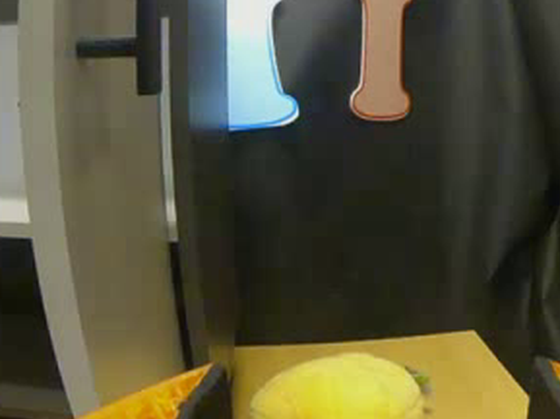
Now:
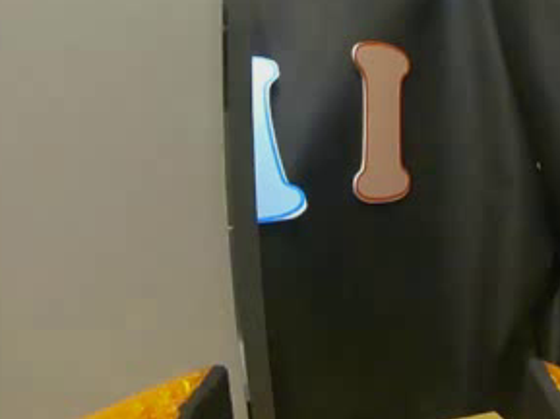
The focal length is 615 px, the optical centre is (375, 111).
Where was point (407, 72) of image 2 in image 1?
[410, 1]
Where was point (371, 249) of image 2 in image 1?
[366, 162]
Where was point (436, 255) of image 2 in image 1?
[437, 175]
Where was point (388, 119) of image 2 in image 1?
[389, 43]
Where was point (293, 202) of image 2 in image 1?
[284, 111]
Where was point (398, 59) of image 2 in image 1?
out of view
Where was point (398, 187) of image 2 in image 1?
[397, 107]
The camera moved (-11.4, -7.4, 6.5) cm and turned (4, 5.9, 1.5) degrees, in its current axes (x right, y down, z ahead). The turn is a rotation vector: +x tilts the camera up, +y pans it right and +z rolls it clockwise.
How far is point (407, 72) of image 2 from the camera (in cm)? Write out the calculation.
Match in image 1: (410, 1)
Lens distortion: too large to triangulate
Estimated depth ≈ 109.8 cm
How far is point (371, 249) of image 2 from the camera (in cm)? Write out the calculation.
Match in image 1: (366, 162)
Lens distortion: too large to triangulate
Estimated depth ≈ 99.7 cm
